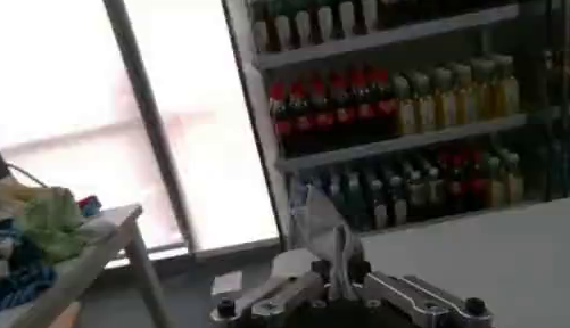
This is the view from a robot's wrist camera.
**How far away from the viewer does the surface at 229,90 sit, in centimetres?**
190.4 cm

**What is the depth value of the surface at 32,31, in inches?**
75.2 in

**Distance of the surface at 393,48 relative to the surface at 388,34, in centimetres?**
35.8 cm

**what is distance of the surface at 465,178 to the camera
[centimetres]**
130.0 cm

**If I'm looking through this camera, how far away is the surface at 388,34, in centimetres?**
120.5 cm

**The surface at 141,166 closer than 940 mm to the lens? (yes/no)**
No

